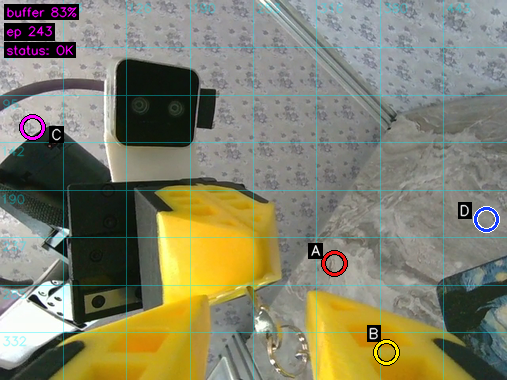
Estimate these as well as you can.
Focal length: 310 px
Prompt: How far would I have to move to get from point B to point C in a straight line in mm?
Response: ~773 millimeters

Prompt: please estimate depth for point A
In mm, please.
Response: ~663 millimeters

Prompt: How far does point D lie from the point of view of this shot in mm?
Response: ~448 millimeters

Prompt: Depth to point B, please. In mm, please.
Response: ~59 millimeters

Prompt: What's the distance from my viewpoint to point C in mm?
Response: ~637 millimeters

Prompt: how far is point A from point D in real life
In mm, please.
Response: ~297 millimeters

